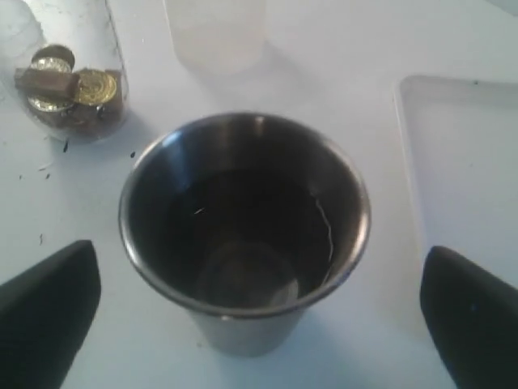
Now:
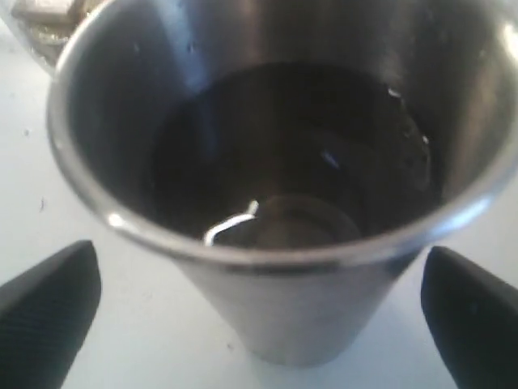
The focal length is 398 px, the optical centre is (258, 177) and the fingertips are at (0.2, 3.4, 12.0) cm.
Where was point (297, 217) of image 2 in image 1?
[250, 256]
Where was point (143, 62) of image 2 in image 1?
[160, 181]
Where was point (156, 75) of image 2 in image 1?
[165, 186]
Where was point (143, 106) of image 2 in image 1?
[157, 200]
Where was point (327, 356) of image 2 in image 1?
[269, 350]
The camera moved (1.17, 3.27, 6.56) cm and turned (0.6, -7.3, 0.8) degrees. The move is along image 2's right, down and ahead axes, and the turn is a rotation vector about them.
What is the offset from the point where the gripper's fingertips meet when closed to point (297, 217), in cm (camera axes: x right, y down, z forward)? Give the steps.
Same point in image 1: (250, 256)
Lens distortion: small
Without the rotation = (250, 256) rotated by (-0.6, 7.3, -0.8) degrees = (302, 261)
Shift in y = 261 - 217 = 44 px
Pixels from centre = 261 - 177 = 84 px
Depth = (focal length * move down - pixels from centre * move ahead) / shift = (398 * 3.27 - 84 * 6.56) / 44 = (1301.46 - 551.04) / 44 = 750.42 / 44 = 17.1 cm
Right of the camera = (x - centre x) * depth / focal length = (297 - 258) * 17.1 / 398 = 1.7 cm
Down from the camera = (y - centre y) * depth / focal length = (217 - 177) * 17.1 / 398 = 1.7 cm
From the fingertips = (right, down, depth) - fingertips = (1.7, 1.7, 17.1) - (0.2, 3.4, 12.0) = (1.5, -1.7, 5.1) cm
Between the fingers? no
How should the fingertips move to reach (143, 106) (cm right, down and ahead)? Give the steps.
Same point in image 1: (157, 200)
Lens distortion: small
Without the rotation = (157, 200) rotated by (-0.6, 7.3, -0.8) degrees = (210, 205)
Shift in y = 205 - 106 = 99 px
Pixels from centre = 205 - 177 = 28 px
Depth = (focal length * move down - pixels from centre * move ahead) / shift = (398 * 3.27 - 28 * 6.56) / 99 = (1301.46 - 183.68) / 99 = 1117.78 / 99 = 11.3 cm
Right of the camera = (x - centre x) * depth / focal length = (143 - 258) * 11.3 / 398 = -3.3 cm
Down from the camera = (y - centre y) * depth / focal length = (106 - 177) * 11.3 / 398 = -2.0 cm
From the fingertips = (right, down, depth) - fingertips = (-3.3, -2.0, 11.3) - (0.2, 3.4, 12.0) = (-3.5, -5.4, -0.7) cm
Between the fingers? no
